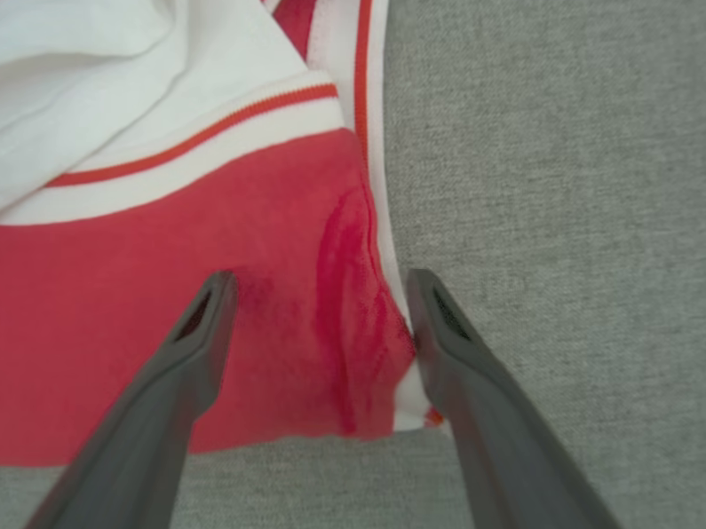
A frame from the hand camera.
### Does the white sleeve at 37,106 sit beyond the 8 inches mark from the camera? Reply YES or NO.
NO

### How far apart are the spot at pixel 468,280 and the white sleeve at 37,106 in real space, point to point? No need to be exact.
Somewhere around 5 inches.

### How far away from the viewer does the spot at pixel 628,39 sit? No need to be exact.
5 inches or so.

### How far does the spot at pixel 628,39 sit from the spot at pixel 101,132? No need to be exact.
My estimate is 6 inches.

### Taking 1 inch as the threshold, is the spot at pixel 179,362 beyond it from the camera? Reply YES or NO.
YES

### How far from the camera would you say the spot at pixel 101,132 is? No need to be exact.
4 inches from the camera.

